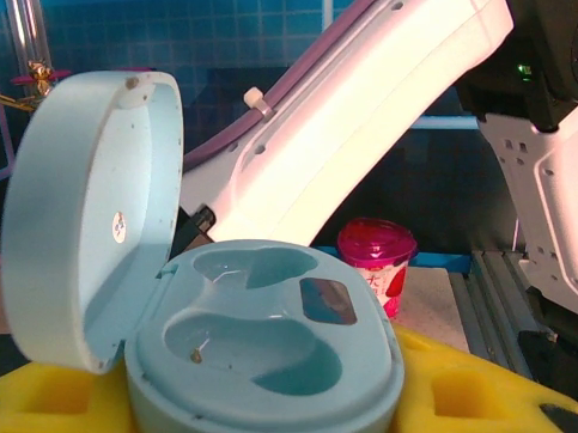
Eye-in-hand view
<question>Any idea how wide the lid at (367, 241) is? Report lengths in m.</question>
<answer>0.09 m.</answer>
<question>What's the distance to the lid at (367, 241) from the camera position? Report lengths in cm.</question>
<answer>55 cm.</answer>
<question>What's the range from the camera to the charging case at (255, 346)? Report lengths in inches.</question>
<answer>3 in.</answer>
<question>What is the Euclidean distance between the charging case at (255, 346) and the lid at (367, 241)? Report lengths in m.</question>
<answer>0.50 m.</answer>
